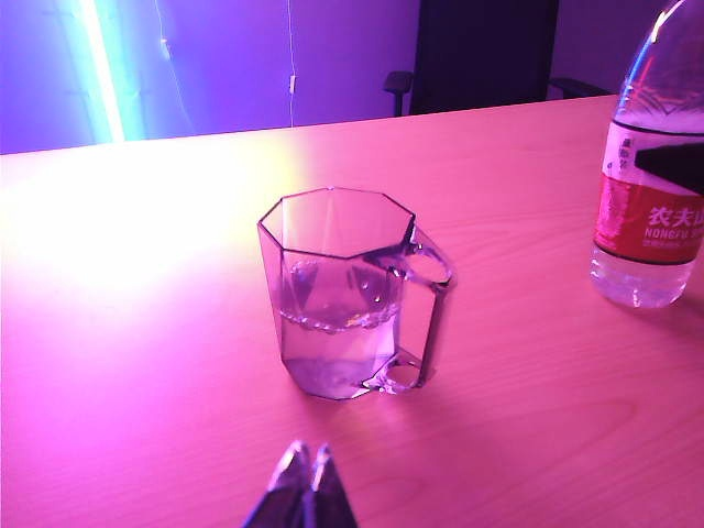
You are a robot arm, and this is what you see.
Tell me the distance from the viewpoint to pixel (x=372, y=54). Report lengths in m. Roughly 1.87 m from the viewpoint.
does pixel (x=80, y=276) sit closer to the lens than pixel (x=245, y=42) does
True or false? true
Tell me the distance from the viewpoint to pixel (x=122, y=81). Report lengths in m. Close to 1.62 m.
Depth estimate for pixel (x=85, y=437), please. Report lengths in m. Around 0.26 m.
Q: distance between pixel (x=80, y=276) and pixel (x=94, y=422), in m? It's about 0.16 m.
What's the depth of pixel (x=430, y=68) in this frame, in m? Looks like 1.70 m.
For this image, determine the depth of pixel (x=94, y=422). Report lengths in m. It's roughly 0.27 m from the lens.
